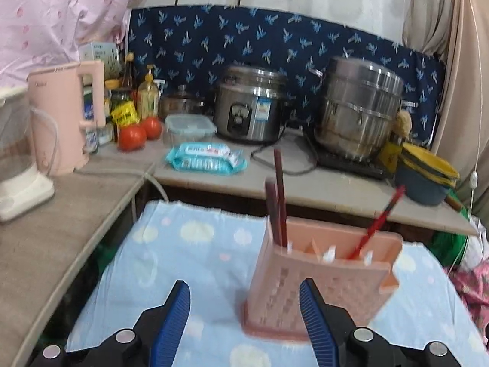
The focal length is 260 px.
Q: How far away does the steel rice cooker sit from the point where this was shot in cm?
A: 78.4 cm
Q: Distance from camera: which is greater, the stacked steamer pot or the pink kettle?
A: The stacked steamer pot
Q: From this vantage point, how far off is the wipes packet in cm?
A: 63.1 cm
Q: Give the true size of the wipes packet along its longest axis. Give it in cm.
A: 20.3 cm
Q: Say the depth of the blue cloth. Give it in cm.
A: 26.1 cm
